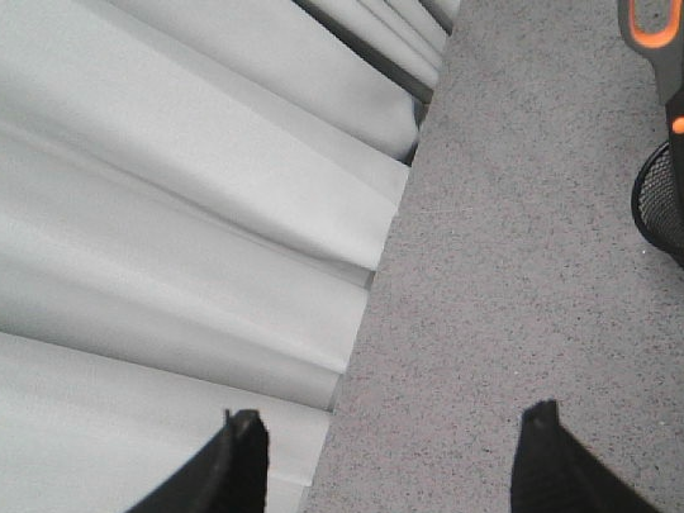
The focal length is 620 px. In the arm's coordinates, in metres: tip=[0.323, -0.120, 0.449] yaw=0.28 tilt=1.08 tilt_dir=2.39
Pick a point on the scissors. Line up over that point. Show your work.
Scissors: pixel (679, 51)
Going straight down, the gripper lands: right of the picture
Gap right in the picture ≈ 0.036 m (measured in the arm's xy plane; from this camera angle, the point appears left of the landing spot)
Gap up in the picture ≈ 0.224 m
Picture right, in the arm's axes = (cos(yaw), sin(yaw)) = (cos(0.28), sin(0.28)) = (0.961, 0.276)
Picture up, in the arm's axes = (-sin(yaw), cos(yaw)) = (-0.276, 0.961)
Move = gap right × picture right + gap up × picture up = 0.036 × (0.961, 0.276) + 0.224 × (-0.276, 0.961) = (-0.027, 0.225) m
New position = tip + move = (0.323, -0.120) + (-0.027, 0.225) = (0.296, 0.105) m
Distance to move = √((-0.027)² + 0.225²) = 0.227 m
Lined up already (within 0.02 m)? 0.227 ≥ 0.02, so no
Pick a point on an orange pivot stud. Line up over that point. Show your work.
Orange pivot stud: pixel (683, 123)
Going straight down, the gripper lands: right of the picture
Gap right in the picture ≈ 0.022 m (measured in the arm's xy plane; from this camera angle, the point appears left of the landing spot)
Gap up in the picture ≈ 0.212 m
Picture right, in the arm's axes = (cos(yaw), sin(yaw)) = (cos(0.28), sin(0.28)) = (0.961, 0.276)
Picture up, in the arm's axes = (-sin(yaw), cos(yaw)) = (-0.276, 0.961)
Move = gap right × picture right + gap up × picture up = 0.022 × (0.961, 0.276) + 0.212 × (-0.276, 0.961) = (-0.037, 0.210) m
New position = tip + move = (0.323, -0.120) + (-0.037, 0.210) = (0.286, 0.090) m
Distance to move = √((-0.037)² + 0.210²) = 0.213 m
Lined up already (within 0.02 m)? 0.213 ≥ 0.02, so no
